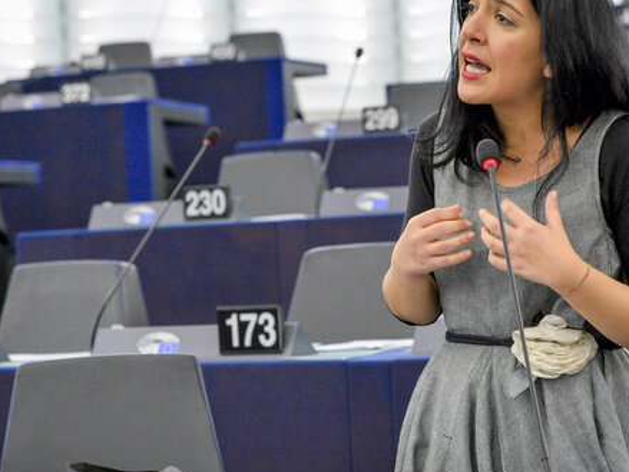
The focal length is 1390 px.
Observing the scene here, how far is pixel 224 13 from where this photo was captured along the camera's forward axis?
37.5 feet

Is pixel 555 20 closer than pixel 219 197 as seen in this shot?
Yes

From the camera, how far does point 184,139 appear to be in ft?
22.8

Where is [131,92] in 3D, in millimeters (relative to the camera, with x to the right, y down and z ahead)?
(-980, -766, 7484)

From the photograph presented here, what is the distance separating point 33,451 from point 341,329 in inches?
50.5

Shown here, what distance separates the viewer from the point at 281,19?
11465 millimetres

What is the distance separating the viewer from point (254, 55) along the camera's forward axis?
30.2 ft

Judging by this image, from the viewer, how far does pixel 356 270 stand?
3.32 m

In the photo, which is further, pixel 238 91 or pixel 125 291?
pixel 238 91

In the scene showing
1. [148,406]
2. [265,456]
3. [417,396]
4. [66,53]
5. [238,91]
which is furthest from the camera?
[66,53]

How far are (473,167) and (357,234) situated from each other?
279 centimetres

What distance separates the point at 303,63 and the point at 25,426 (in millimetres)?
6036

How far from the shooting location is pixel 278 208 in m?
5.04

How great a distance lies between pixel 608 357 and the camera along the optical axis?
1.51 m

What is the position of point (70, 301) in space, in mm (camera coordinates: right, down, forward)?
(-629, 170, 3617)

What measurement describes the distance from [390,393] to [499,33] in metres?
1.28

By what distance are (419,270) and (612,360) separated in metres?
0.24

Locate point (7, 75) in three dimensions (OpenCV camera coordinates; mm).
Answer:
(-2415, -1265, 11057)

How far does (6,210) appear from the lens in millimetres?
6459

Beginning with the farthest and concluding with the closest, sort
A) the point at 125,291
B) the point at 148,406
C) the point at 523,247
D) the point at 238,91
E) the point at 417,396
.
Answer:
the point at 238,91 → the point at 125,291 → the point at 148,406 → the point at 417,396 → the point at 523,247

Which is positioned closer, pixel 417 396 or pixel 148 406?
pixel 417 396

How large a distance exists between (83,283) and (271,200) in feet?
5.01

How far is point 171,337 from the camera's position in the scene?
303 centimetres
